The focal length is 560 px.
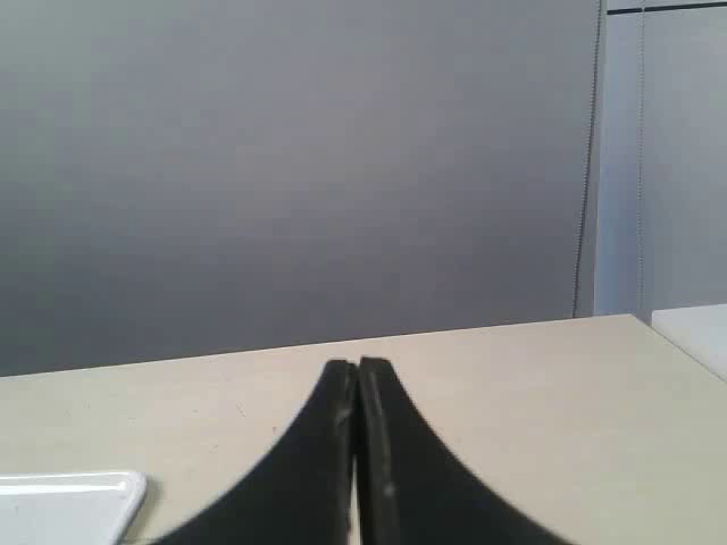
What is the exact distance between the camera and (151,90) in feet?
2.675

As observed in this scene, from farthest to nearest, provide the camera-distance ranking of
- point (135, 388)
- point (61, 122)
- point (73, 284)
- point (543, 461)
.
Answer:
point (73, 284) > point (61, 122) > point (135, 388) > point (543, 461)

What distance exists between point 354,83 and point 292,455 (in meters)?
0.823

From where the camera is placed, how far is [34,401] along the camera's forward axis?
24.19 inches

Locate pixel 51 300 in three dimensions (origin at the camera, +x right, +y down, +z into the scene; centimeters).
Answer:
(-49.2, 8.2, 89.4)

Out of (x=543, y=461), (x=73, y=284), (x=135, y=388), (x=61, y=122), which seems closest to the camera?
(x=543, y=461)

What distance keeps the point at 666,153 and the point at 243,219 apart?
2.181ft

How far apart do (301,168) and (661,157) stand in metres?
0.561

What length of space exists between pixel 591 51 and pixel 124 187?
0.755 metres

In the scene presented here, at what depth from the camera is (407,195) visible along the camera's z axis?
914 millimetres

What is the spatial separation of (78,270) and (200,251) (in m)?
0.188

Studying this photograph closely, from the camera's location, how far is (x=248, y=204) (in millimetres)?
884

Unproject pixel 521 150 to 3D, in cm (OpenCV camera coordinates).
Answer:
(26.1, -16.1, 91.7)

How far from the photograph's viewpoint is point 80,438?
1.766 feet

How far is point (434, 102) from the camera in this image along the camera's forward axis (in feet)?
2.876

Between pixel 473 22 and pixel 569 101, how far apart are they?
20.4 centimetres

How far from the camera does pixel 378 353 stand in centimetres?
65.8

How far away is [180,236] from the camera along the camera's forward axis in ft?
2.910

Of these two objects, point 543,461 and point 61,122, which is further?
point 61,122

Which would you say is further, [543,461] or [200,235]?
[200,235]

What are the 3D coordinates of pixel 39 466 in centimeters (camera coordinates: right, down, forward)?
(-28.7, 19.3, 50.2)

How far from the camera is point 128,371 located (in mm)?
665

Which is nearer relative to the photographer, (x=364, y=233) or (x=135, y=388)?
(x=135, y=388)
